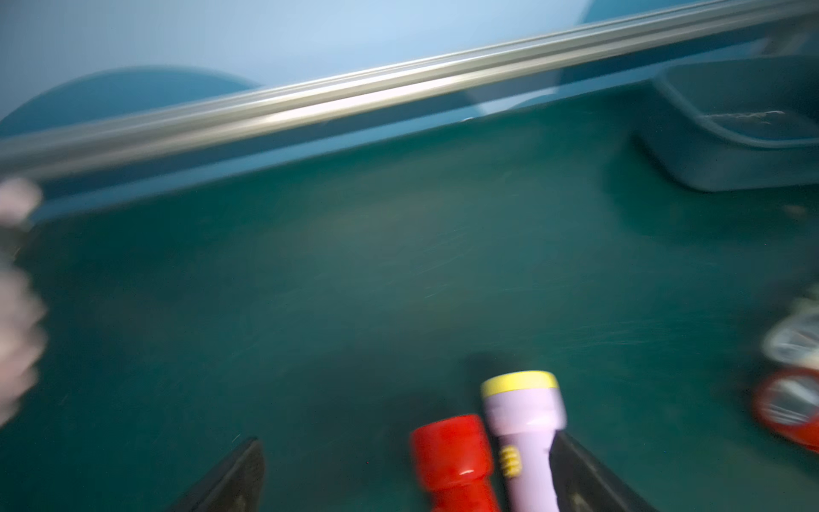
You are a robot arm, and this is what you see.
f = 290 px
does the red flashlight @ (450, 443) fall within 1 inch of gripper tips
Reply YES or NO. NO
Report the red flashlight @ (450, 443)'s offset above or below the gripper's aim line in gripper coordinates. down 6.9 cm
